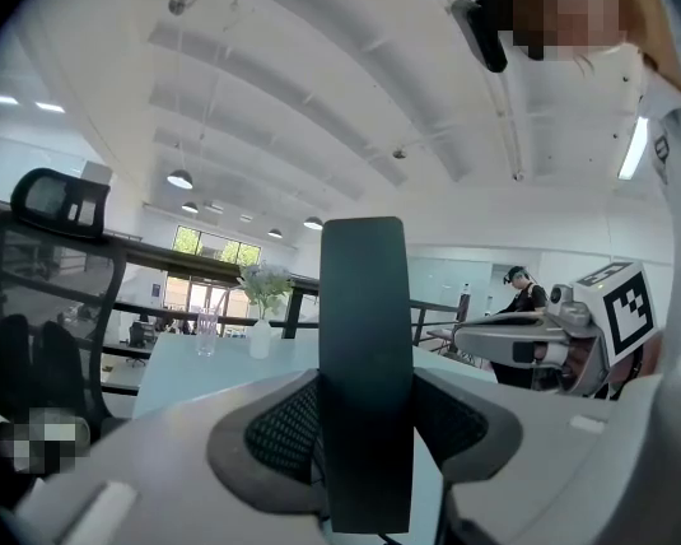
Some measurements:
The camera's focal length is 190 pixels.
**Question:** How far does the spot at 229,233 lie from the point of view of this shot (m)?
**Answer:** 6.120 m

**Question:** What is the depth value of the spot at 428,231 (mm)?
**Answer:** 3553 mm

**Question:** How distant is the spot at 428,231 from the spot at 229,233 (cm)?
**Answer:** 611.6 cm

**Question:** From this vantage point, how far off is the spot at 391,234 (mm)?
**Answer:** 96 mm

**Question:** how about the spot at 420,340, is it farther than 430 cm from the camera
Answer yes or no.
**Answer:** No

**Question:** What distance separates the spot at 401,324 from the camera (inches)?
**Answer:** 3.4 in

